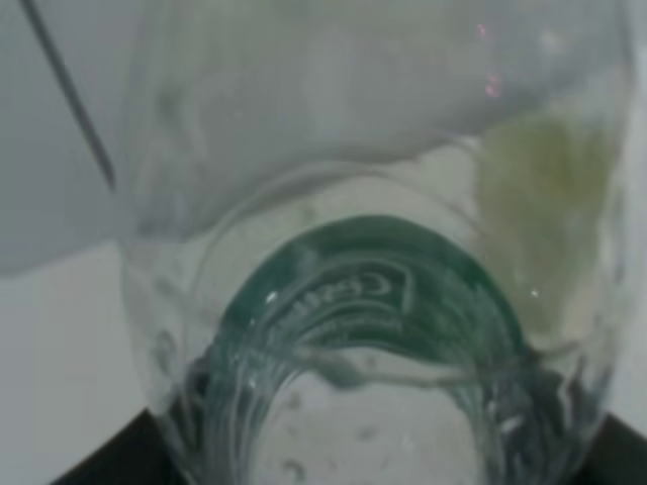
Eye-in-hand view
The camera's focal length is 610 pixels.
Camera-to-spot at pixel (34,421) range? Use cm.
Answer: about 31.3 centimeters
